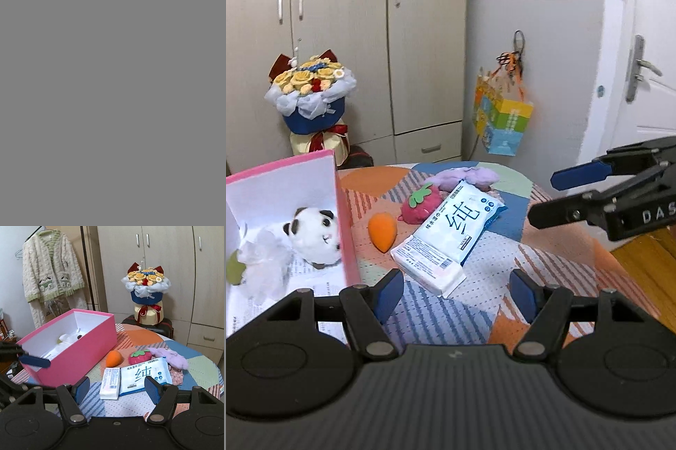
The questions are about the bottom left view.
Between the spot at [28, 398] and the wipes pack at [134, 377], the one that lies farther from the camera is the wipes pack at [134, 377].
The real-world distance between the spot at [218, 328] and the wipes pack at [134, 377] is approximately 35.1 inches.
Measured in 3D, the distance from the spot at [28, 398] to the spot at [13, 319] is 65.6 inches.
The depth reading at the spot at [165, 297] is 34.7 inches.
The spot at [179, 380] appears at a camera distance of 11.1 inches.
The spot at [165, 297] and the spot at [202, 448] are 38.5 inches apart.
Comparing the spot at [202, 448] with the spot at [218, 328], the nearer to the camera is the spot at [202, 448].
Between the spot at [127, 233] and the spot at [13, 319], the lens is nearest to the spot at [127, 233].
